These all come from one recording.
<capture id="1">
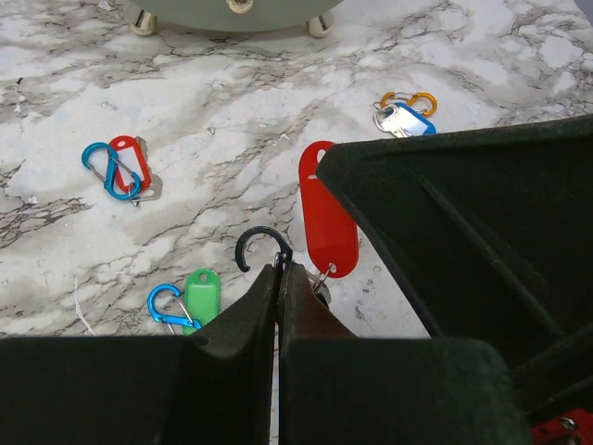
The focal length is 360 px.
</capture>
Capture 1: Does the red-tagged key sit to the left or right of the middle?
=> left
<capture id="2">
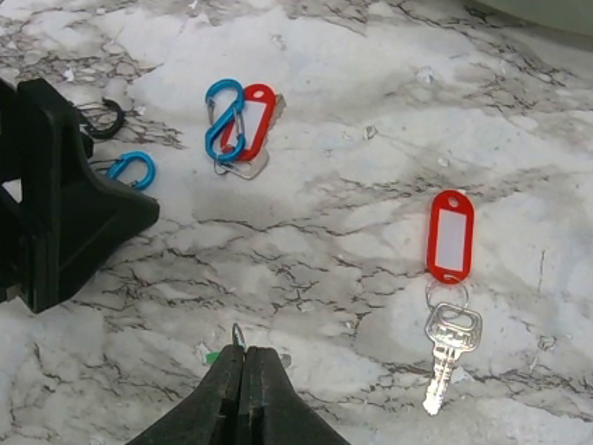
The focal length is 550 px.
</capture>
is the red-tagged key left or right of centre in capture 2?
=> right
